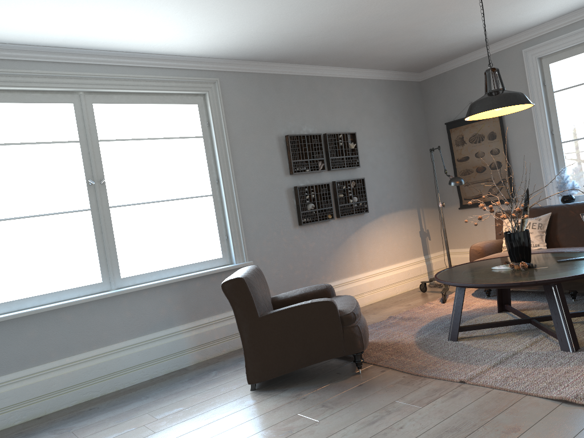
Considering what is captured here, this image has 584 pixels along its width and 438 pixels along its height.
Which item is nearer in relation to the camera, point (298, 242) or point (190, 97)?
point (190, 97)

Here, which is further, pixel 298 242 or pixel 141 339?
pixel 298 242

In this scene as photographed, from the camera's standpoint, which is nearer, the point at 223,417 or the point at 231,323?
the point at 223,417

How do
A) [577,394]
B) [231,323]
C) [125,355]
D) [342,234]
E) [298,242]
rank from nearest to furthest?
[577,394] < [125,355] < [231,323] < [298,242] < [342,234]

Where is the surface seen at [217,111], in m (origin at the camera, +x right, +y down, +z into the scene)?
(-0.72, -1.00, 4.83)

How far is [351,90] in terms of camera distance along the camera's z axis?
6.01 m

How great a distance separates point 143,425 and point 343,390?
1.27 metres

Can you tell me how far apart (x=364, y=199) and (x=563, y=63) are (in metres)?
2.57

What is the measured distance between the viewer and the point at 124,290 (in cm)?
410

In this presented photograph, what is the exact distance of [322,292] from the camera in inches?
159

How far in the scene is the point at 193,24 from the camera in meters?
3.94

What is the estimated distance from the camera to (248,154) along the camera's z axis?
5.03 metres

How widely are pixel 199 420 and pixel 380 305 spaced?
9.68ft

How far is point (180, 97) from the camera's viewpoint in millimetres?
4683

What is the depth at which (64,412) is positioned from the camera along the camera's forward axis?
367 cm

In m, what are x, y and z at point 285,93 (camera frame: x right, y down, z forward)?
(-0.07, -1.30, 5.39)

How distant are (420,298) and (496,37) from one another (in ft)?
9.95

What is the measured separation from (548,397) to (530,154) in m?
3.84

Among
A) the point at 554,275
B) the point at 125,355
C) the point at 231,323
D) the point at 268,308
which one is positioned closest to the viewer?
the point at 554,275

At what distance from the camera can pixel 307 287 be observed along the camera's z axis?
4152mm

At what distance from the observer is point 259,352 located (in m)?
3.44

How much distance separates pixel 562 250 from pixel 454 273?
50.1 inches

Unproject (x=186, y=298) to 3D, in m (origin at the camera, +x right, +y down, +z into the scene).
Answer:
(-0.93, 0.73, 4.49)
